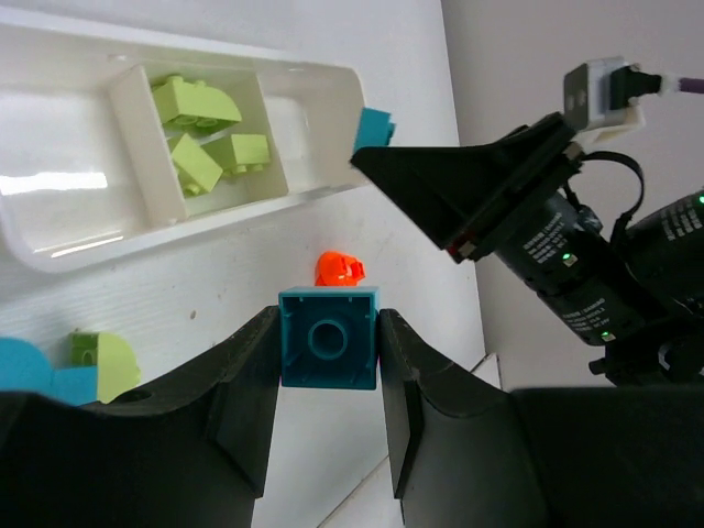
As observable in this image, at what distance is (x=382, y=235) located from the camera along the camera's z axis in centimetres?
49.2

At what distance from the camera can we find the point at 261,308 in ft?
1.091

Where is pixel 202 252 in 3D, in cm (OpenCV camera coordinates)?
(-10.3, -1.2, 29.2)

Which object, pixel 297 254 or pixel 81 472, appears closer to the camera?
pixel 81 472

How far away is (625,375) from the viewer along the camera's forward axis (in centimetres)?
28.0

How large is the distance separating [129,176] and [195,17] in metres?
0.136

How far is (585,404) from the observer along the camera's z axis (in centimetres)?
3.4

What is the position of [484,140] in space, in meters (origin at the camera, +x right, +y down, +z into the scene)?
(0.229, -0.228, 0.752)

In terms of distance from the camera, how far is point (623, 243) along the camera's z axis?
0.822 feet

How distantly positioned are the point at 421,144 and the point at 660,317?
40.9cm

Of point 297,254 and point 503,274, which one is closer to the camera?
point 297,254

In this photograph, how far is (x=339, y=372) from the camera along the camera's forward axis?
0.141m

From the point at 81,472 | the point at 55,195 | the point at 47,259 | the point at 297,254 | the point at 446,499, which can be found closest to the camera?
the point at 81,472

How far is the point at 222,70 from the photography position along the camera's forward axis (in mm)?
265

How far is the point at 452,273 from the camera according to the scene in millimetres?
662

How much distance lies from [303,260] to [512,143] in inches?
7.89

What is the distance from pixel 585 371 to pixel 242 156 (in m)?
0.681

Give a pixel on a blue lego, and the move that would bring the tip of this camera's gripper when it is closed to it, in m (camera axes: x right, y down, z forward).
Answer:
(327, 337), offset (-0.003, 0.006, -0.005)
